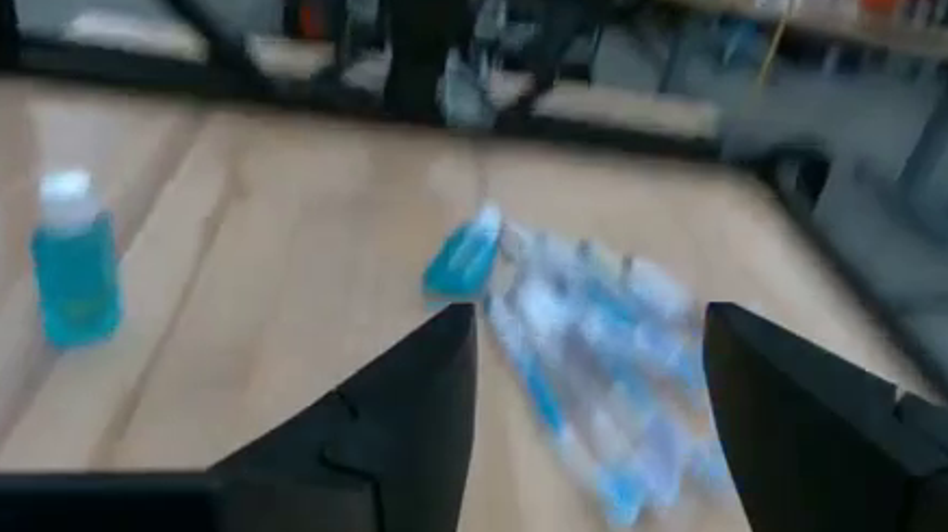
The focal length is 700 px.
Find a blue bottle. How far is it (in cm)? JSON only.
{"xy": [72, 239], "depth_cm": 34.0}
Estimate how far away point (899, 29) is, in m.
2.348
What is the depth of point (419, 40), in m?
0.644
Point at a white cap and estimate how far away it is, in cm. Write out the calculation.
Pixel: (68, 185)
Edges: (69, 170), (69, 226)
Size in the image = 226 − 170 = 56 px
Real size ≈ 2.7 cm
Distance = focal length × real size / size in the image = 700 × 2.7 / 56 = 33.8 cm
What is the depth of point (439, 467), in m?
0.078
